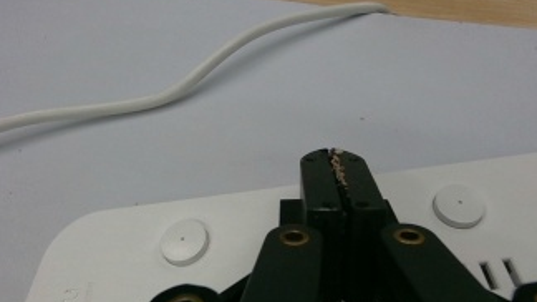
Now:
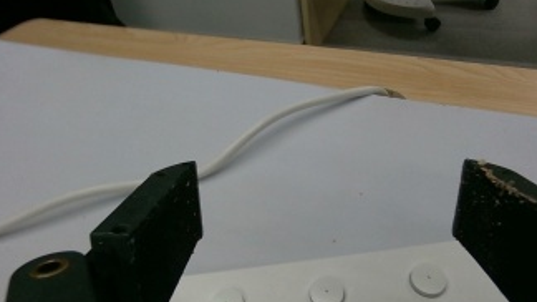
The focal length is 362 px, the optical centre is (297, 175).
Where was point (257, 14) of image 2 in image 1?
out of view
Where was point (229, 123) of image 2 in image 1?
[203, 45]
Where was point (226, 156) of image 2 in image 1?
[196, 78]
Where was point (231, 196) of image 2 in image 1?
[202, 124]
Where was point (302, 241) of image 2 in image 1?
[289, 173]
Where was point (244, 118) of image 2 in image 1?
[221, 40]
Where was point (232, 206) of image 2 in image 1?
[203, 135]
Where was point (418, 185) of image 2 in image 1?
[432, 108]
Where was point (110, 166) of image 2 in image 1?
[56, 94]
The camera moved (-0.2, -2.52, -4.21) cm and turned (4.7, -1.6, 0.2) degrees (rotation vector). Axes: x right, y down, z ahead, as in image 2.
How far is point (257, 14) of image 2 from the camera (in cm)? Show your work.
Same point in image 1: out of view, so can't triangulate
Estimated depth ≈ 138.7 cm
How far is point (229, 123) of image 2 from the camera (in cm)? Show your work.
Same point in image 1: (203, 45)
Lens distortion: small
With the camera's turn undone = (203, 45) rotated by (-4.7, 1.6, -0.2) degrees = (216, 79)
Disparity in y = 79 - 123 = -44 px
Pixels from centre = 79 - 175 = -96 px
Depth = (focal length · move down - pixels from centre · move ahead) / disparity = (362 · (-2.52) - (-96) · (-4.21)) / (-44) = (-912.24 - 404.16) / (-44) = -1316.4 / (-44) = 29.9 cm
